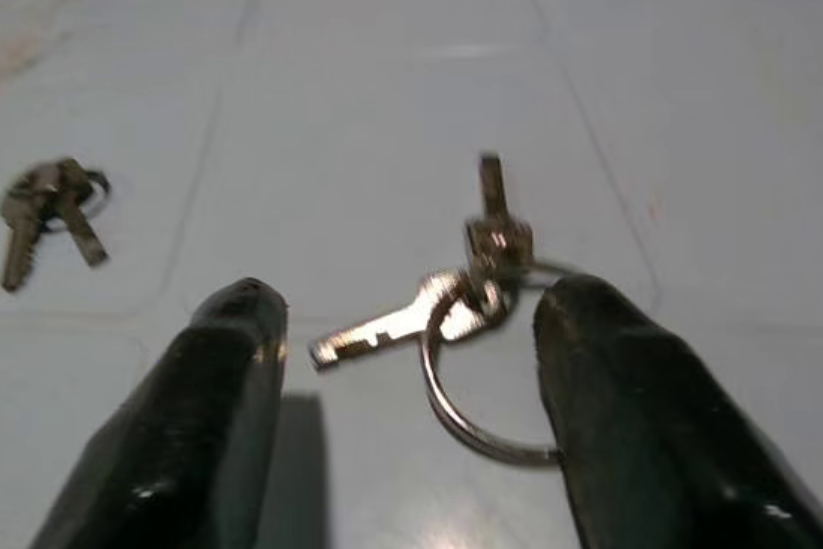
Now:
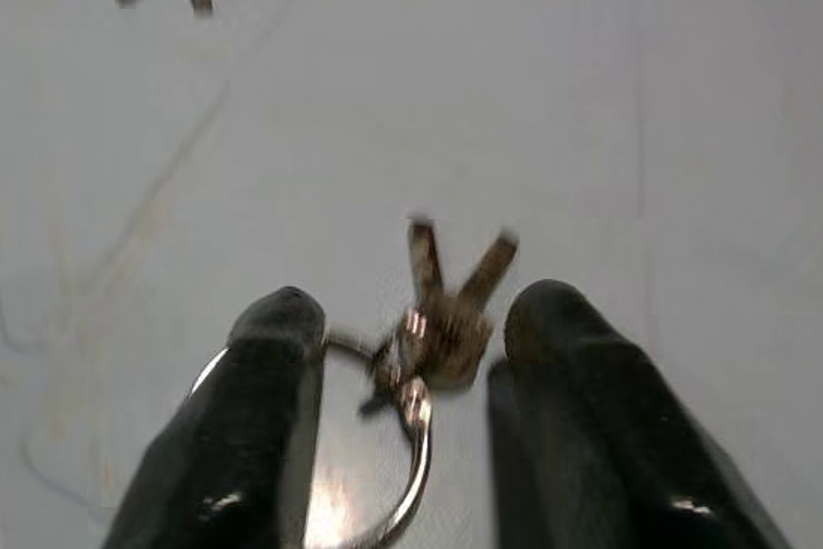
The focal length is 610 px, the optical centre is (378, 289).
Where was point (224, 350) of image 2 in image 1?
on the gripper
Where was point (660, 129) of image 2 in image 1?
[612, 203]
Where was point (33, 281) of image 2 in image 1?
out of view
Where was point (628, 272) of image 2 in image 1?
hidden
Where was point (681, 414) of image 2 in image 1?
on the gripper
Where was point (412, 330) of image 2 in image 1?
moved
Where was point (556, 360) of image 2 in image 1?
on the gripper
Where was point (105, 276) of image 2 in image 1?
out of view
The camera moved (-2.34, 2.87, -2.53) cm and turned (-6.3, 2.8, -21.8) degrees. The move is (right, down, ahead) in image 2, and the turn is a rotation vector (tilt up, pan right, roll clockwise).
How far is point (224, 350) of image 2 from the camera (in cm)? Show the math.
Match in image 1: it moves with the camera, so can't triangulate
Estimated depth ~ 8.8 cm
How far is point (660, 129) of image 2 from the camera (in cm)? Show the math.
Match in image 1: (612, 203)
Lens distortion: small
Without the rotation = (612, 203) rotated by (6.3, -2.8, 21.8) degrees = (609, 225)
Shift in y = 225 - 129 = 96 px
Pixels from centre = 225 - 289 = -64 px
Depth = (focal length * move down - pixels from centre * move ahead) / shift = (610 * 2.87 - (-64) * (-2.53)) / 96 = (1750.7 - 161.92) / 96 = 1588.78 / 96 = 16.5 cm
